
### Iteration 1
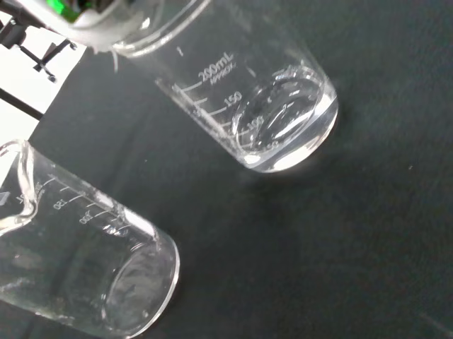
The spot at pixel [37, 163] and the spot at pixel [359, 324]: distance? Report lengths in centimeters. 14.3 cm
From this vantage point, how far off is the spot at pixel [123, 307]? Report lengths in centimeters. 20.9 cm
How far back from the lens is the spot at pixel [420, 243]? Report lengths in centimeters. 16.0 cm
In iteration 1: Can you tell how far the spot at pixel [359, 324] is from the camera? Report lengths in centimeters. 15.6 cm

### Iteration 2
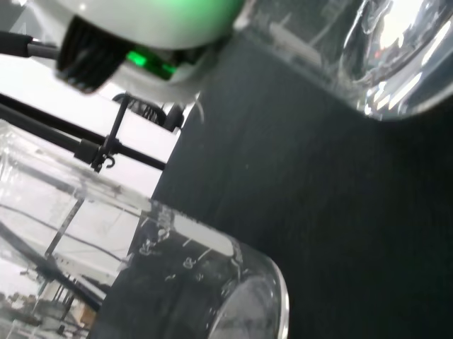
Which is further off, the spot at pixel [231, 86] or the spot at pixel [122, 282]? the spot at pixel [231, 86]
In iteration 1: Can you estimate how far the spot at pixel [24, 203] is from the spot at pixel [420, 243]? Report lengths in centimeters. 14.9 cm
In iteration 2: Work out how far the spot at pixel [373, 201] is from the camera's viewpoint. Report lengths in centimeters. 11.8 cm
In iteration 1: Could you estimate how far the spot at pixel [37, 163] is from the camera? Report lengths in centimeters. 18.4 cm
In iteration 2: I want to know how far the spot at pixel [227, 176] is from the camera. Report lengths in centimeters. 25.3 cm
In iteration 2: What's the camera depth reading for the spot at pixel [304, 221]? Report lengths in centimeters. 14.7 cm
